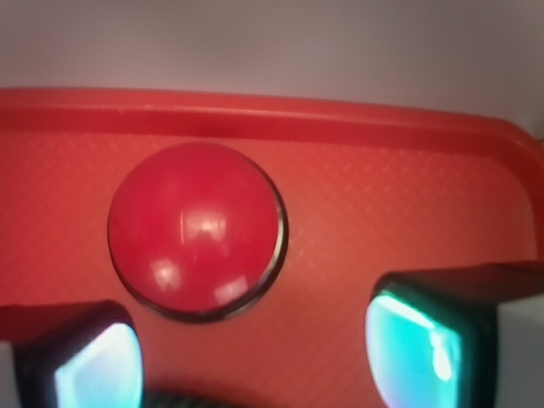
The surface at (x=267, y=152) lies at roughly 18.2 cm from the camera.
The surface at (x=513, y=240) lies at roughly 19.3 cm from the camera.
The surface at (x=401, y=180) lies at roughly 18.9 cm from the camera.
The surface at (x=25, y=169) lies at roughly 16.2 cm from the camera.
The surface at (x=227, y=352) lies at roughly 16.0 cm from the camera.
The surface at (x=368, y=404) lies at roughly 16.5 cm from the camera.
